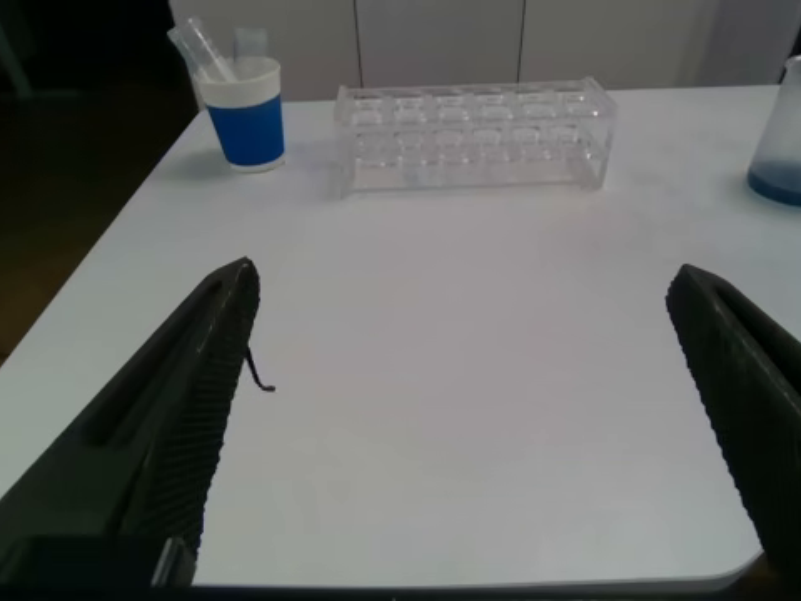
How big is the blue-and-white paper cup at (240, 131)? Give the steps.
True span ≈ 10.4 cm
Edges: (237, 61), (243, 171)
Span in the image = √((243 - 237)² + (171 - 61)²) = 110 px
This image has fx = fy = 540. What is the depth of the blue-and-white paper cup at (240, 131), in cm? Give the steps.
Distance from the camera = focal length · true span / span in the image = 540 · 10.4 / 110 = 51.1 cm
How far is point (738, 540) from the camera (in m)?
0.243
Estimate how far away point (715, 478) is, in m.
0.267
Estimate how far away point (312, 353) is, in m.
0.341
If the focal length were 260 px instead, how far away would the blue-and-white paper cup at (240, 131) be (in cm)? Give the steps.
Distance from the camera = focal length · true span / span in the image = 260 · 10.4 / 110 = 24.6 cm
